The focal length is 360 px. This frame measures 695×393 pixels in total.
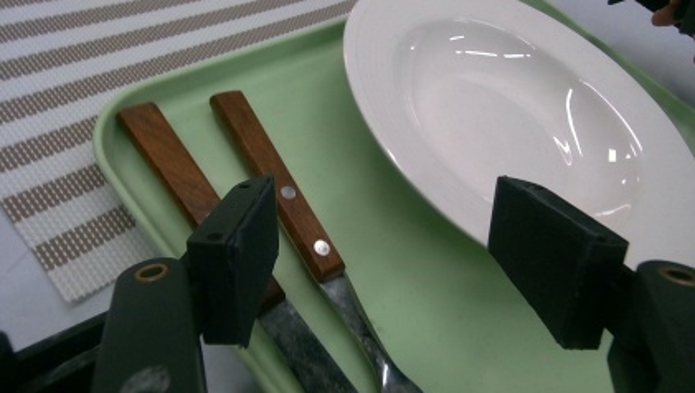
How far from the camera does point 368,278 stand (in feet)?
0.49

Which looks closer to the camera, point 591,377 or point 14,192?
point 14,192

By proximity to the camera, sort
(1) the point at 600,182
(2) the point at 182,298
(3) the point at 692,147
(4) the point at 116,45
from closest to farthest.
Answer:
1. (2) the point at 182,298
2. (4) the point at 116,45
3. (1) the point at 600,182
4. (3) the point at 692,147

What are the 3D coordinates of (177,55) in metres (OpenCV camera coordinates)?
(-0.089, -0.074, 0.188)

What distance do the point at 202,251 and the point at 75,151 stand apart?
0.388 ft

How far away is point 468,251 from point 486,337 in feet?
0.13

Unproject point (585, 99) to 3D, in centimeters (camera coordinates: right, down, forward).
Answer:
(15.8, -6.4, 23.6)

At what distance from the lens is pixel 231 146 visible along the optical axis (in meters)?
0.16

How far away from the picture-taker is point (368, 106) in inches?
5.98

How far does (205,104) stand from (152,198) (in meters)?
0.06

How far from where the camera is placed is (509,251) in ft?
0.31

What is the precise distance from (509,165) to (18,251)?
230 millimetres

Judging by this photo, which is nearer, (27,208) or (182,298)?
(182,298)

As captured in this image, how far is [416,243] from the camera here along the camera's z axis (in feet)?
0.54

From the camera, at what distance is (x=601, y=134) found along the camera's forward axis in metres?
0.23

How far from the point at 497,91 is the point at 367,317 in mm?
189

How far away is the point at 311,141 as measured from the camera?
0.589 feet

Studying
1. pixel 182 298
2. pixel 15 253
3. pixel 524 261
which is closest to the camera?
pixel 182 298

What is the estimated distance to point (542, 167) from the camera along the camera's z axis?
22.1 centimetres

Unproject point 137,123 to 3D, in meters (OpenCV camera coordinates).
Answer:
(-0.084, -0.030, 0.144)

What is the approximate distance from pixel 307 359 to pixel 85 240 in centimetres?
9.1

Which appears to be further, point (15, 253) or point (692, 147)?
point (692, 147)

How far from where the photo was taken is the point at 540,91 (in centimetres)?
24.6
